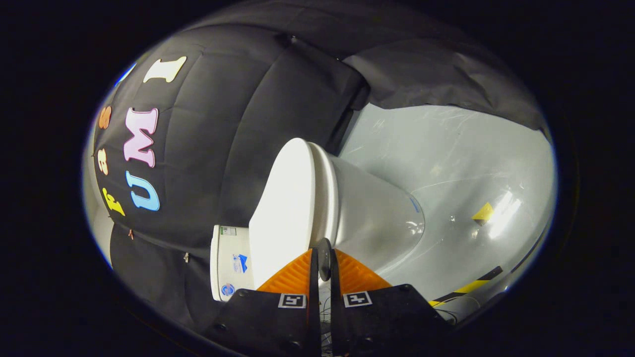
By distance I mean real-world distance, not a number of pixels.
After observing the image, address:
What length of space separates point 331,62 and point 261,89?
0.397 metres

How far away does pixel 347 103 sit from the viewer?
85.5 cm

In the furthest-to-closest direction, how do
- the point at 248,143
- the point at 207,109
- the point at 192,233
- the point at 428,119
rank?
1. the point at 192,233
2. the point at 248,143
3. the point at 207,109
4. the point at 428,119

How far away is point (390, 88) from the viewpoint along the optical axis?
60.0 centimetres

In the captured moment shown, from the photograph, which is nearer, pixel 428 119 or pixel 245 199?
pixel 428 119

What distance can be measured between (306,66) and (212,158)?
745 mm

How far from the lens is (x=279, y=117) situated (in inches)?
29.29

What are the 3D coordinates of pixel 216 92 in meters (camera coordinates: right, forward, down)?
(-0.497, 0.503, -0.473)

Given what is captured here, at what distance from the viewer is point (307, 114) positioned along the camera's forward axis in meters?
0.804

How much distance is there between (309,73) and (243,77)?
335 millimetres

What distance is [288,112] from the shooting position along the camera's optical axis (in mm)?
750

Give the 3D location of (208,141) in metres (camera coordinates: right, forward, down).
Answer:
(-0.579, 0.638, -0.230)

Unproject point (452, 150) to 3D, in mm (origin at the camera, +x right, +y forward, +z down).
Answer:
(410, 367, -108)

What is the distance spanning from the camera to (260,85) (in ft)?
1.921

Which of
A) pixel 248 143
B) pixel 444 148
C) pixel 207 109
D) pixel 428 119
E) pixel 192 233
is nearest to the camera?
pixel 444 148

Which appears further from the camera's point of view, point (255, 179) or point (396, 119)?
point (255, 179)

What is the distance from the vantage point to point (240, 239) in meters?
0.534

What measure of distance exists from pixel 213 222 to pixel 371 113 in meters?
1.320

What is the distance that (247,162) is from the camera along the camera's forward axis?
81.8 centimetres

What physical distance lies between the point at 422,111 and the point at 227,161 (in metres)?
0.977

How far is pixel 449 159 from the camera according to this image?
377 mm

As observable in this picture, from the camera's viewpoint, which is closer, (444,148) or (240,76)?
(444,148)

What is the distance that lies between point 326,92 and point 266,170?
24.43 inches
